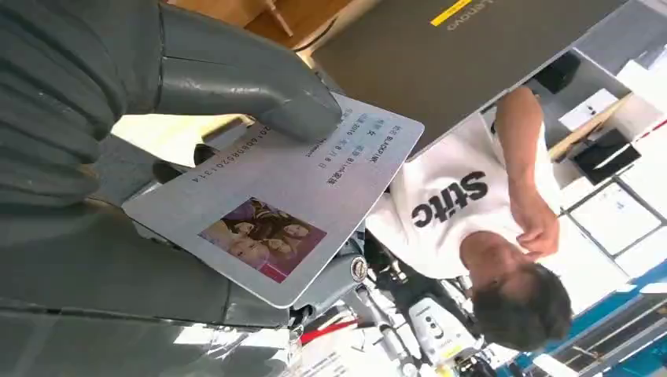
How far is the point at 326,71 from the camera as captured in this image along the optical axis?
18.55 inches

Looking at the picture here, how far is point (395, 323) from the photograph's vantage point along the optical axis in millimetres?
2356

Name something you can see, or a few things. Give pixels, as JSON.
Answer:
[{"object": "card", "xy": [276, 206]}]

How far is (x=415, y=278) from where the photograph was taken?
7.504 feet
